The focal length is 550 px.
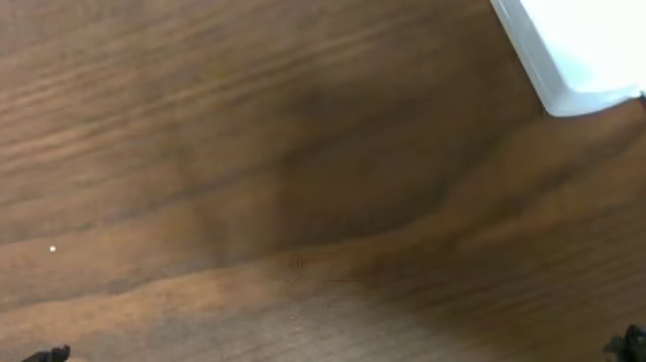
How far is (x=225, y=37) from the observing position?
0.703 feet

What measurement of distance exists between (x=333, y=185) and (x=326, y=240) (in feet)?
0.065

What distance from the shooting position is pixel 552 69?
0.566 feet

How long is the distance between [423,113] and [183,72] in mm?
93

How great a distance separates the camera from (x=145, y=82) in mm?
213

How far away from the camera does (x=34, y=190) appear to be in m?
0.208

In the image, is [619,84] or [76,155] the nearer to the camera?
[619,84]

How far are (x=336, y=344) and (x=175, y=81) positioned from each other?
0.381 ft

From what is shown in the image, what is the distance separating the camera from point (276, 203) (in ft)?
0.641

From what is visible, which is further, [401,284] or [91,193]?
[91,193]

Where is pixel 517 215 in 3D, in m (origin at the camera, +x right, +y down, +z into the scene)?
(0.066, 0.012, 0.184)

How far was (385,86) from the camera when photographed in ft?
0.661

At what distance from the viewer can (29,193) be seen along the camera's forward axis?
20.8cm

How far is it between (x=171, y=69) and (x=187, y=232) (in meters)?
0.065

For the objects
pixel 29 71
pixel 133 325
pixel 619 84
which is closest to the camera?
pixel 619 84

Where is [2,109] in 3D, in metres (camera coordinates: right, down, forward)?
(-0.129, -0.029, 0.218)

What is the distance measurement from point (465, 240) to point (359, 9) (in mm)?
96

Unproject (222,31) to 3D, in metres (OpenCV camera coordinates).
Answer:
(-0.039, -0.059, 0.215)

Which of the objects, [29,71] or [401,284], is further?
[29,71]

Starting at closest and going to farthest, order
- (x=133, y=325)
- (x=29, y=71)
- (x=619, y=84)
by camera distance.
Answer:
(x=619, y=84), (x=133, y=325), (x=29, y=71)

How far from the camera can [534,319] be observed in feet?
0.577

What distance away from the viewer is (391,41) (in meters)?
0.205

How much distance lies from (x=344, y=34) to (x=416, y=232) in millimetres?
80
